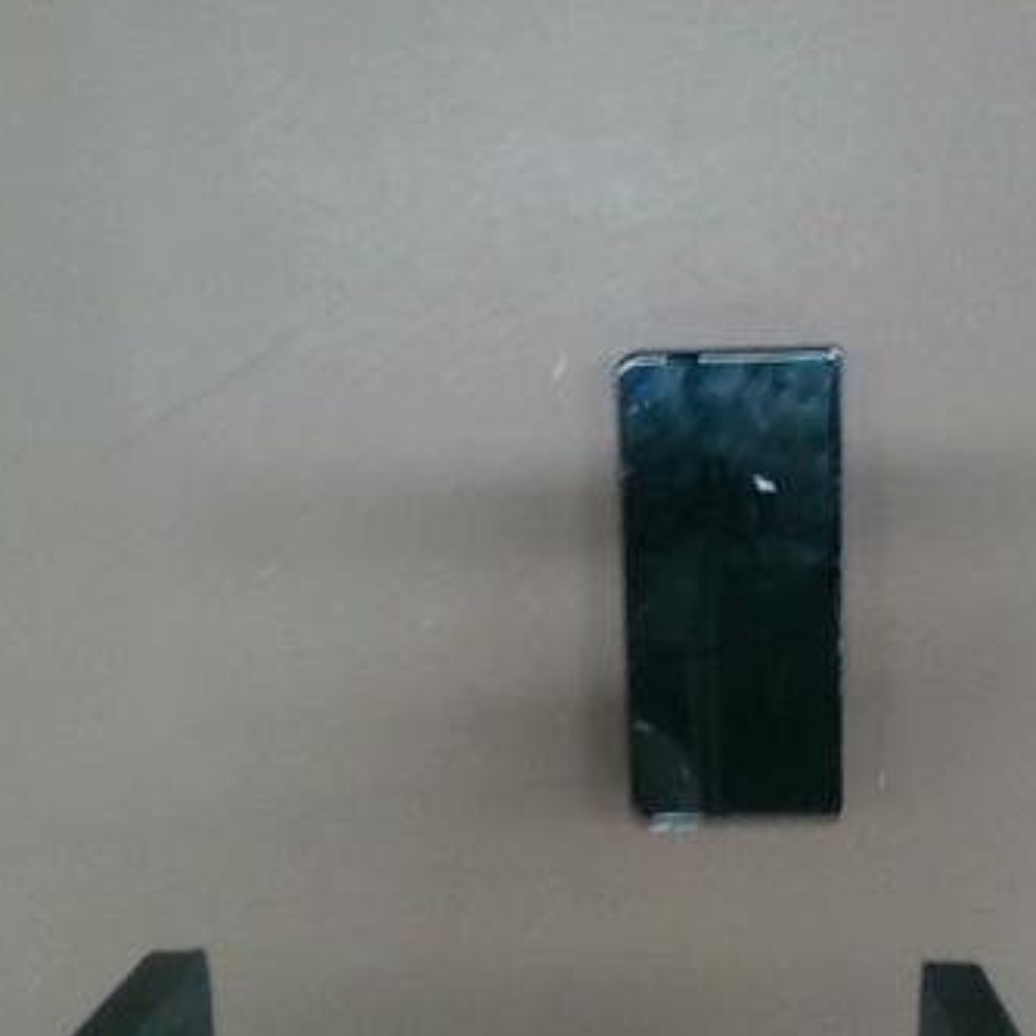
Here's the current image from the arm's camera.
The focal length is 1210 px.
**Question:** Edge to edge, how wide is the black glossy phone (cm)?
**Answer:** About 7.0 cm

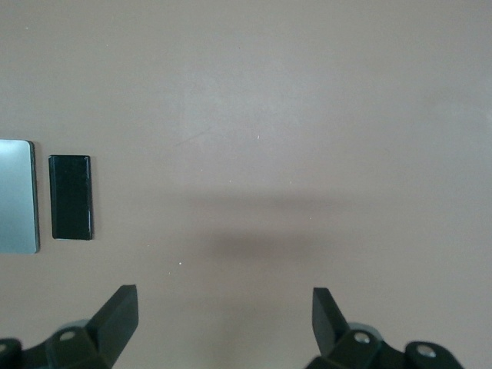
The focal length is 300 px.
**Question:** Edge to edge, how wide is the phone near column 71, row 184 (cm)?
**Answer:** About 7.6 cm

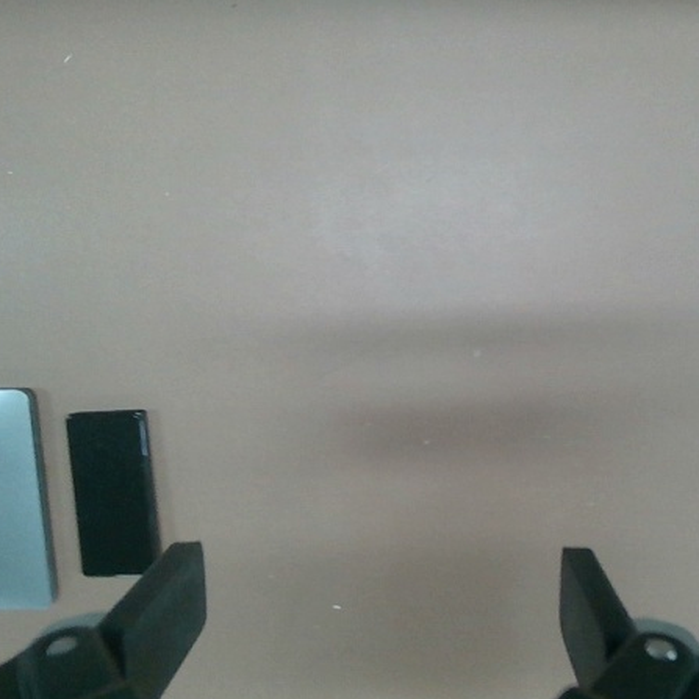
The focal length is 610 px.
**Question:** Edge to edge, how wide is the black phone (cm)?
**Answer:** About 7.4 cm

